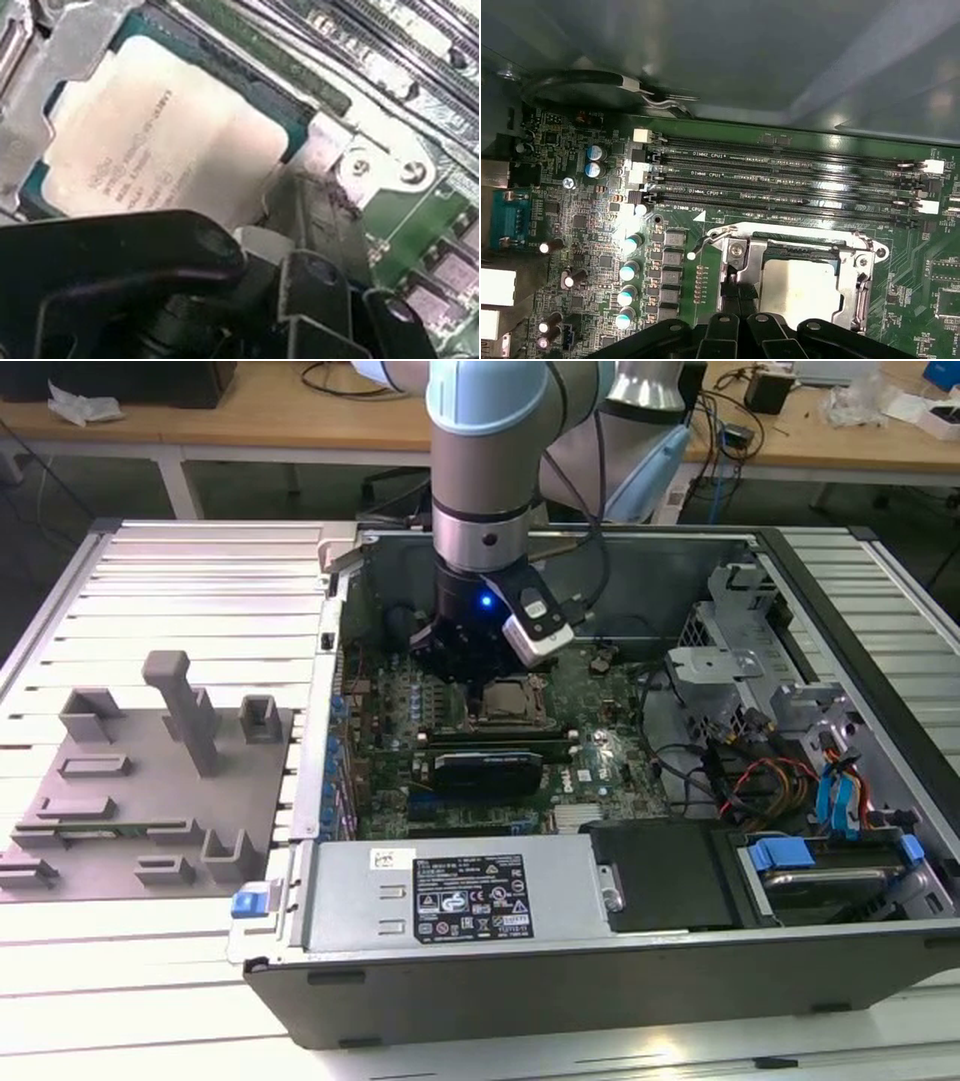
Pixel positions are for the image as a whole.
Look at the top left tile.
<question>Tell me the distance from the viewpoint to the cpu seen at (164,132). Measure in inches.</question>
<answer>5.9 inches</answer>
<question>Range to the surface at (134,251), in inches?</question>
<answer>3.9 inches</answer>
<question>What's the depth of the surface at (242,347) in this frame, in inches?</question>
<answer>4.2 inches</answer>
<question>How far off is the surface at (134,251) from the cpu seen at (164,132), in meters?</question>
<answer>0.054 meters</answer>
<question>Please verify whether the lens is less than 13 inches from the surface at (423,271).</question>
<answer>yes</answer>
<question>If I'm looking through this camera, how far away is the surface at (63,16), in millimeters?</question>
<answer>143 millimeters</answer>
